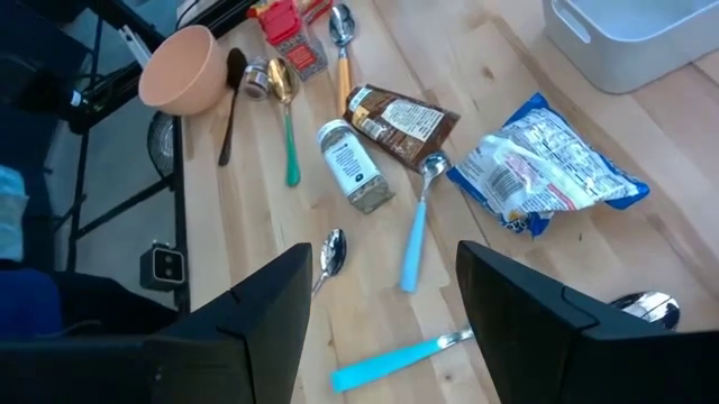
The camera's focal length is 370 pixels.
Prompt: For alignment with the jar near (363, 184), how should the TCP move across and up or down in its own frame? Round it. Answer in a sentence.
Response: The gripper should go 1 centimeter left and 6 centimeters down.

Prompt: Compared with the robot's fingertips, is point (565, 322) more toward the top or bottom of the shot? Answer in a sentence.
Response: Point (565, 322) is closer to the bottom edge than the robot's fingertips.

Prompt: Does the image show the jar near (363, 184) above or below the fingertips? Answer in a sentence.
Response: The jar near (363, 184) appears above the fingertips in the image.

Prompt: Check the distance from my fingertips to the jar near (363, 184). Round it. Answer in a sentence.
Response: The gap is 27 centimeters.

